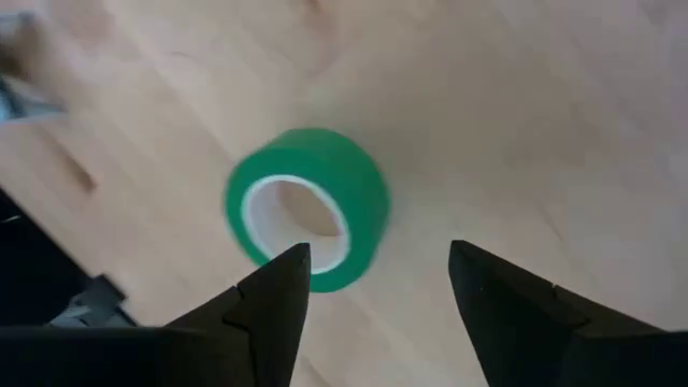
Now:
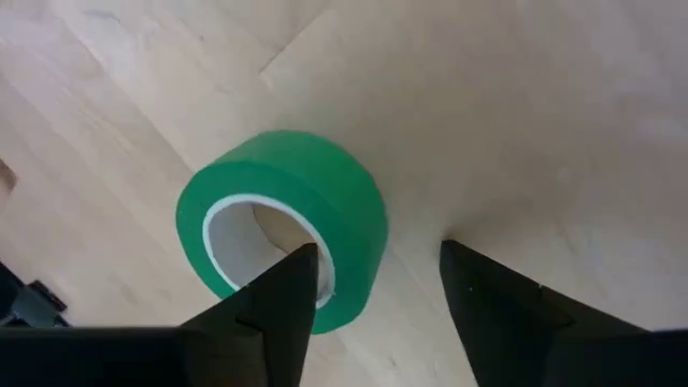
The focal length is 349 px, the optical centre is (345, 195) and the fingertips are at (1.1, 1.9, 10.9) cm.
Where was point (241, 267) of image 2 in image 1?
[279, 238]
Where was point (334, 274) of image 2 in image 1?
[349, 241]
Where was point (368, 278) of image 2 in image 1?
[374, 243]
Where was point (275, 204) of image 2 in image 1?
[303, 183]
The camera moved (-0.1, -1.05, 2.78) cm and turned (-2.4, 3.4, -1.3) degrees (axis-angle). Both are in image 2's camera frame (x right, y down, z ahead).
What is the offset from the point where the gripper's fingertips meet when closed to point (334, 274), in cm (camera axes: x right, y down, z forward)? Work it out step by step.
Match in image 1: (349, 241)
Lens distortion: small
With the camera's turn undone = (349, 241) rotated by (2.4, -3.4, 1.3) degrees = (327, 226)
Parallax in y = 226 - 274 = -48 px
Pixels from centre = 226 - 195 = 31 px
Depth = (focal length · move down - pixels from centre · move ahead) / parallax = (349 · (-1.05) - 31 · 2.78) / (-48) = (-366.45 - 86.18) / (-48) = -452.63 / (-48) = 9.4 cm
Right of the camera = (x - centre x) · depth / focal length = (334 - 345) · 9.4 / 349 = -0.3 cm
Down from the camera = (y - centre y) · depth / focal length = (274 - 195) · 9.4 / 349 = 2.1 cm
Offset = (right, down, depth) - fingertips = (-0.3, 2.1, 9.4) - (1.1, 1.9, 10.9) = (-1.4, 0.2, -1.5) cm
Is that point where the fingertips would close? yes
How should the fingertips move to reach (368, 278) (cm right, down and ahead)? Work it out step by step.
Match in image 1: (374, 243)
Lens distortion: small
With the camera's turn undone = (374, 243) rotated by (2.4, -3.4, 1.3) degrees = (352, 228)
Parallax in y = 228 - 278 = -50 px
Pixels from centre = 228 - 195 = 33 px
Depth = (focal length · move down - pixels from centre · move ahead) / parallax = (349 · (-1.05) - 33 · 2.78) / (-50) = (-366.45 - 91.74) / (-50) = -458.19 / (-50) = 9.2 cm
Right of the camera = (x - centre x) · depth / focal length = (368 - 345) · 9.2 / 349 = 0.6 cm
Down from the camera = (y - centre y) · depth / focal length = (278 - 195) · 9.2 / 349 = 2.2 cm
Offset = (right, down, depth) - fingertips = (0.6, 2.2, 9.2) - (1.1, 1.9, 10.9) = (-0.5, 0.3, -1.7) cm
Is that point where the fingertips would close? yes
